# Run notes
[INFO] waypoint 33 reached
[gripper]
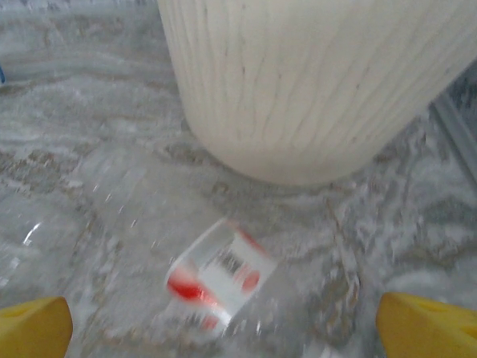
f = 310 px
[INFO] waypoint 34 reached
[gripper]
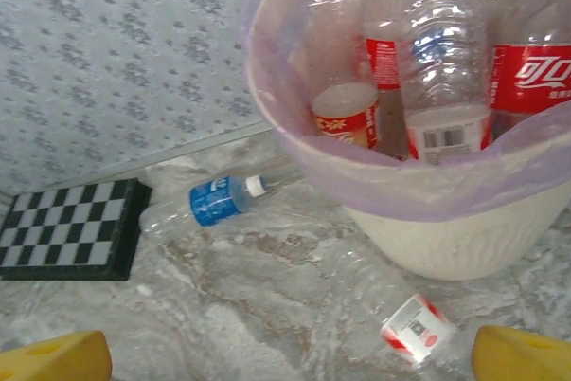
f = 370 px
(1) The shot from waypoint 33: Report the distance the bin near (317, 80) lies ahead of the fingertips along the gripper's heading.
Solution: 101 mm
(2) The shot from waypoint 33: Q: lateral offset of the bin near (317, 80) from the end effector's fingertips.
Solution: right: 49 mm
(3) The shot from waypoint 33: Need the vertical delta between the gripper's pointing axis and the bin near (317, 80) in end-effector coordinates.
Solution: up: 56 mm
